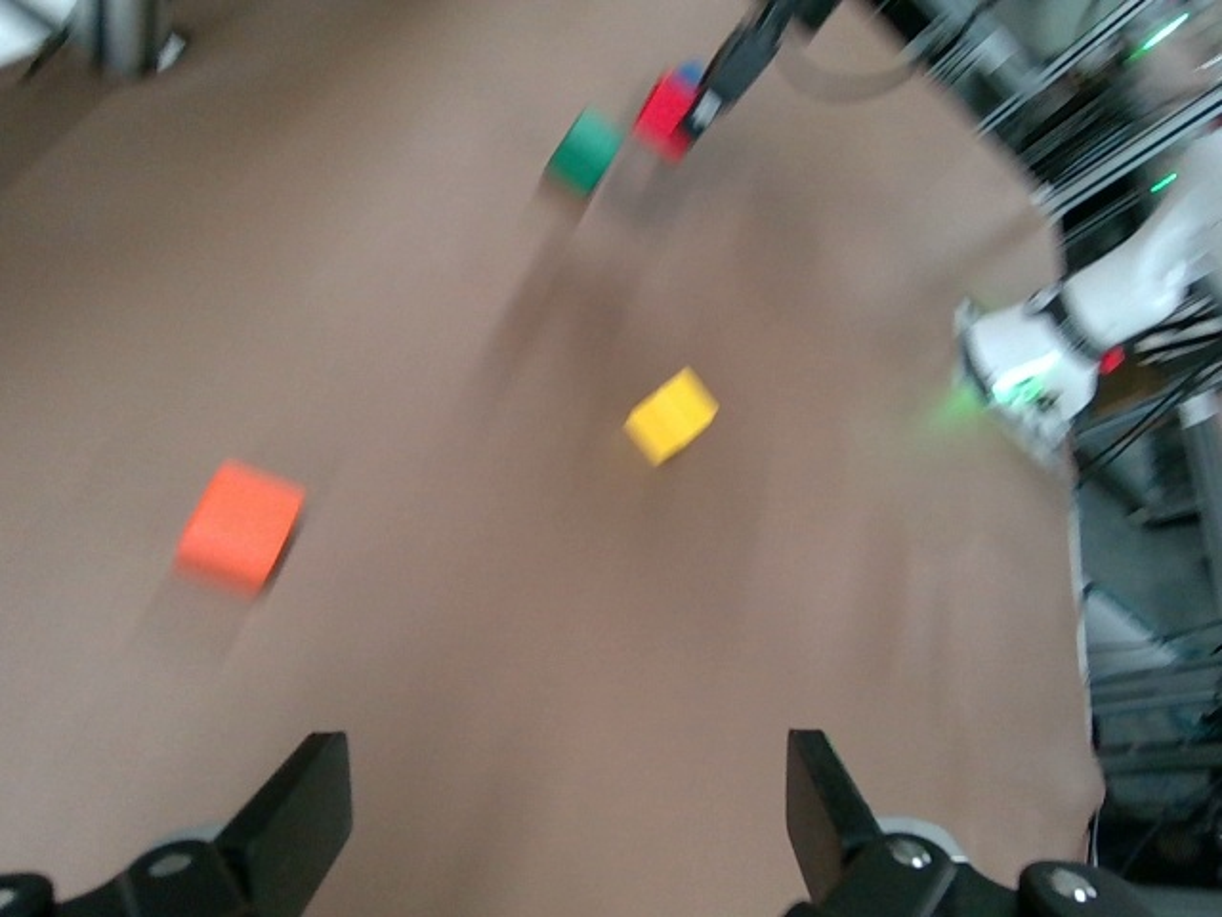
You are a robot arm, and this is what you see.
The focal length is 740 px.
1. Starting above the yellow cube at [669, 413], does the gripper need to move left in the image to reach the orange-red cube at [241, 526]?
A: yes
B: no
A
2. Does reaching the orange-red cube at [241, 526] with the camera take a longer move than reaching the yellow cube at [669, 413]?
A: no
B: yes
A
3. Taking image rows numbered from the bottom, is the row of the orange-red cube at [241, 526] minus the row of the green cube at [587, 151] negative or positive?
A: positive
B: negative
B
4. If the aim is to nudge the yellow cube at [669, 413] so it ends up further from the orange-red cube at [241, 526], should the gripper contact the yellow cube at [669, 413] on its right or left side from the camera's perspective?
A: right
B: left
B
5. If someone wrongly assumed the orange-red cube at [241, 526] and the green cube at [587, 151] were equally far from the camera, would they overestimate or underestimate how big the green cube at [587, 151] is compared with the orange-red cube at [241, 526]?
A: overestimate
B: underestimate
B
